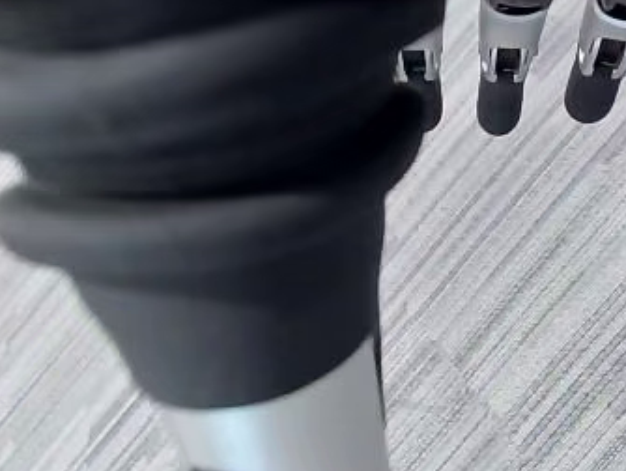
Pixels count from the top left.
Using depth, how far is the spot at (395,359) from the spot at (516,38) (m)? roughly 0.645 m
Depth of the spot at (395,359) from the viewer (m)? roughly 0.756 m
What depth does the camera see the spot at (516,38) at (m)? roughly 0.152 m
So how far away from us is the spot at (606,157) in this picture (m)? roughly 0.657 m
